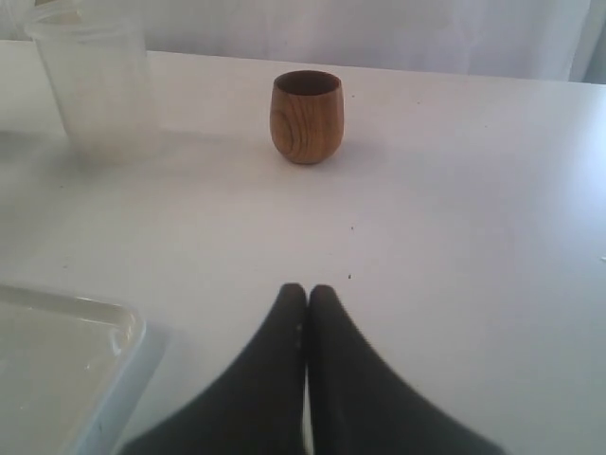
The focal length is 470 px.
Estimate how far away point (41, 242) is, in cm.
41.3
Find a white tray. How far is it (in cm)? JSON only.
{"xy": [57, 371], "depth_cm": 29.7}
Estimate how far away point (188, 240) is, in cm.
41.1
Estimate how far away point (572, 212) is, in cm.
43.8
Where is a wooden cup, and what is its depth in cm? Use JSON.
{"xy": [307, 115], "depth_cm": 47.0}
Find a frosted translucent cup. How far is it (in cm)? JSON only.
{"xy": [96, 85], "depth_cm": 46.6}
